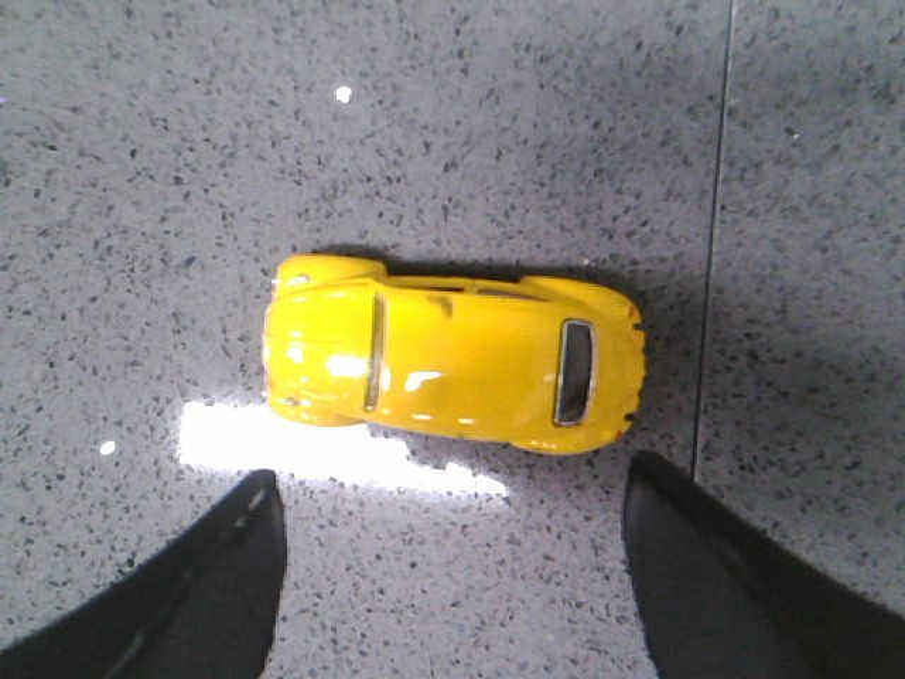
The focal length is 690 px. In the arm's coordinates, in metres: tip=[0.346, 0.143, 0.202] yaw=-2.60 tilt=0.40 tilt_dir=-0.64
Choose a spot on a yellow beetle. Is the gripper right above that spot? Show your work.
Yellow beetle: at (529, 364)
Going straight down, the gripper lands at: (500, 452)
Offset right in the image ≈ 0.008 m
Offset up in the image ≈ 0.022 m
Image right, in the arm's axes = (cos(yaw), sin(yaw)) = (cos(-2.60), sin(-2.60)) = (-0.857, -0.516)
Image up, in the arm's axes = (-sin(yaw), cos(yaw)) = (0.516, -0.857)
Move = offset right · image right + offset up · image up = 0.008 · (-0.857, -0.516) + 0.022 · (0.516, -0.857) = (0.004, -0.023) m
New position = tip + move = (0.346, 0.143) + (0.004, -0.023) = (0.350, 0.120) m
Length of the move = √(0.004² + (-0.023)²) = 0.023 m
Lined up (within 0.02 m)? 0.023 ≥ 0.02, so no
